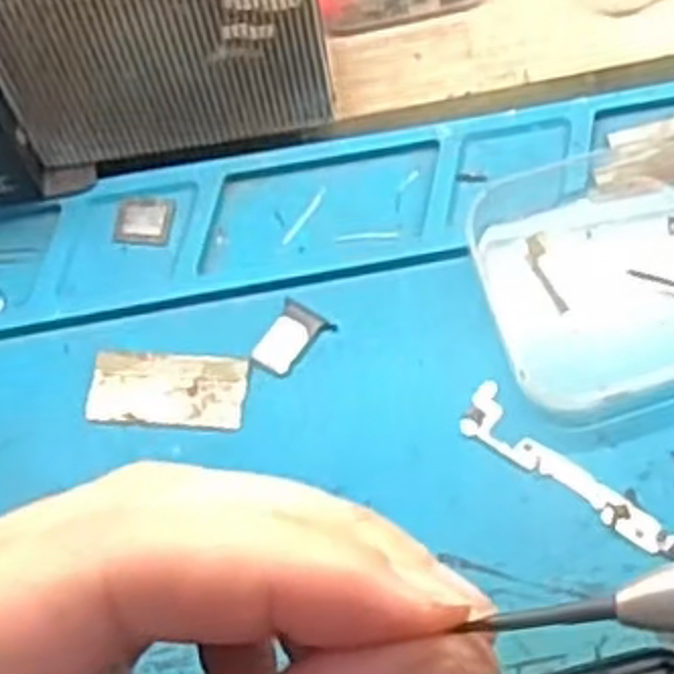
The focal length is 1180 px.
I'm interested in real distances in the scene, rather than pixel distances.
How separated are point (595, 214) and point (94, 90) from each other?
0.431ft

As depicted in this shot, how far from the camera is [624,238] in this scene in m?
0.299

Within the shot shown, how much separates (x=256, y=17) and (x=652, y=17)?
123 mm

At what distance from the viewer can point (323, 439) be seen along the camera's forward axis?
29.1cm

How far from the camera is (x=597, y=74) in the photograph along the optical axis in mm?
334

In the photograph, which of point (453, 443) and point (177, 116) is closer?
point (453, 443)

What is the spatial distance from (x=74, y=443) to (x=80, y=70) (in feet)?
0.301

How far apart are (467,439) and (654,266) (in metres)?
0.066

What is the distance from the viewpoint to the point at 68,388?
305 mm

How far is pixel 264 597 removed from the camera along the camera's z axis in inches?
5.80

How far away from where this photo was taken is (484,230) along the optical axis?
303 mm

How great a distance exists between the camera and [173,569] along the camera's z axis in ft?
0.487

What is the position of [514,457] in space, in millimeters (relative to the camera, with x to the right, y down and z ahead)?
(43, 29, 282)

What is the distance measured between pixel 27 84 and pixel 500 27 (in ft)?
0.447

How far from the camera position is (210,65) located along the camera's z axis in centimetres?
30.8

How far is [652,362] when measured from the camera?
0.287 m

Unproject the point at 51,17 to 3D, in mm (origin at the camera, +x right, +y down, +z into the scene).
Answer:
(-66, -75, 284)

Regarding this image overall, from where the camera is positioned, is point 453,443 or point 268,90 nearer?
point 453,443

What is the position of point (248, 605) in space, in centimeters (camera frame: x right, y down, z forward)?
(-1.1, 3.3, 14.7)

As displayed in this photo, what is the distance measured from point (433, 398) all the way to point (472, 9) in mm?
129
